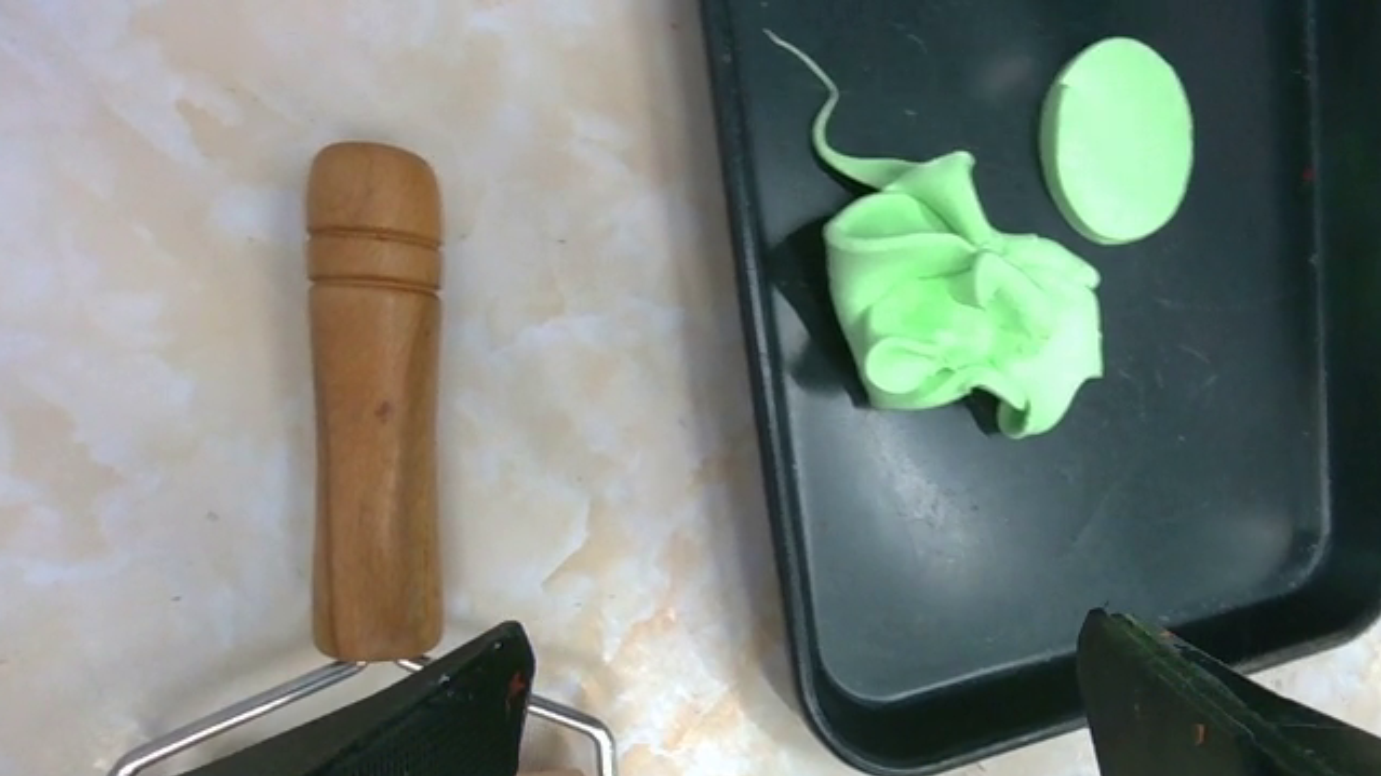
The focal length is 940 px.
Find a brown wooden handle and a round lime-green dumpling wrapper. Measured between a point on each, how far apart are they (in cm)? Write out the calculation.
Brown wooden handle: at (370, 206), depth ≈ 20.1 cm
Round lime-green dumpling wrapper: at (1114, 113), depth ≈ 29.2 cm
Offset across the image ≈ 19.9 cm
Depth offset = 29.2 − 20.1 = 9.1 cm
Distance = √(offset across the image² + depth offset²) = √(19.9² + 9.1²) = 21.9 cm
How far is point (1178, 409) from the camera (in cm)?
32.1
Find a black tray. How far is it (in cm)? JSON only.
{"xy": [1204, 509], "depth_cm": 33.1}
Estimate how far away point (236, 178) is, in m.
0.22
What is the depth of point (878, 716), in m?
0.28
